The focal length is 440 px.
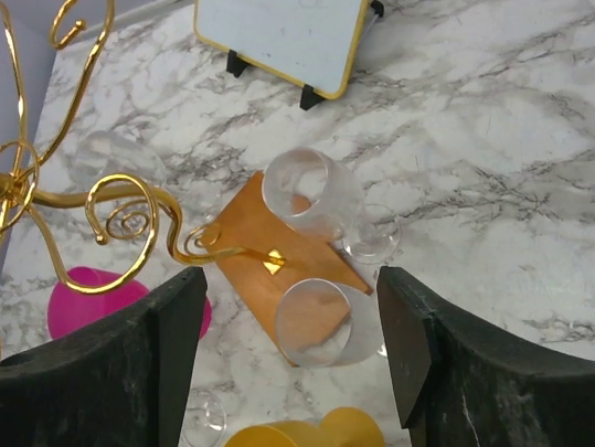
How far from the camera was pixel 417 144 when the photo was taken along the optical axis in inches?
18.99

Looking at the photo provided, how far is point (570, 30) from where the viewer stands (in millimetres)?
435

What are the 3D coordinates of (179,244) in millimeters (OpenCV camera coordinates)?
(-164, 29, 609)

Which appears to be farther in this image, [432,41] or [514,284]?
[432,41]

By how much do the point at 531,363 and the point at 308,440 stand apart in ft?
0.929

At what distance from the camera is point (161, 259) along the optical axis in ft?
2.030

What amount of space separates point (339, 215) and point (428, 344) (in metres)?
0.260

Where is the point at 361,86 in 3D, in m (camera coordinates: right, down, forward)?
(0.080, -0.170, 0.536)

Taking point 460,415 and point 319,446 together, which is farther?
point 319,446

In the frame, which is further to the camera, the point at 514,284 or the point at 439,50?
the point at 439,50

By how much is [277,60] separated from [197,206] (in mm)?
226

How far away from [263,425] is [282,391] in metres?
0.181

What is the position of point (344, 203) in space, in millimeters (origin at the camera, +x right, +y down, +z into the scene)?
(38, -16, 348)

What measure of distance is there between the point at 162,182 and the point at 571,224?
53.0 centimetres

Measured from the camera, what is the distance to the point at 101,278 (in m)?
0.428

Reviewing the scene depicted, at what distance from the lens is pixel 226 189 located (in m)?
0.595

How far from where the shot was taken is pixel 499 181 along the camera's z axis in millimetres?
432

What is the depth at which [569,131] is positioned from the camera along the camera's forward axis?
0.412m

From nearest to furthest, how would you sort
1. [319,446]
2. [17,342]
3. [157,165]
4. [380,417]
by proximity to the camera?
[319,446]
[380,417]
[157,165]
[17,342]

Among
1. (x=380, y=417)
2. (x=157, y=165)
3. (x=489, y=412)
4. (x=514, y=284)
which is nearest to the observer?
(x=489, y=412)

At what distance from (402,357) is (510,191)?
0.366 meters

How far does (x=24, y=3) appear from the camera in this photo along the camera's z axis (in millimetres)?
835

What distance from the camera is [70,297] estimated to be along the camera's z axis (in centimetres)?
44.3
